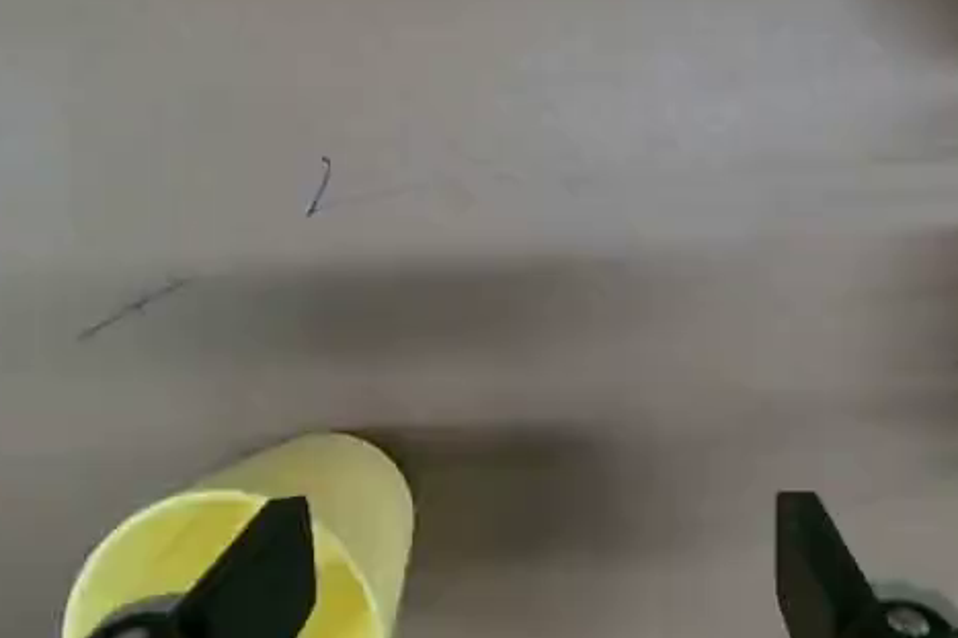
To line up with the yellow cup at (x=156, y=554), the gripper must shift left.
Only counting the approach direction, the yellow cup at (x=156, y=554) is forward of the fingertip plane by 0.051 metres.
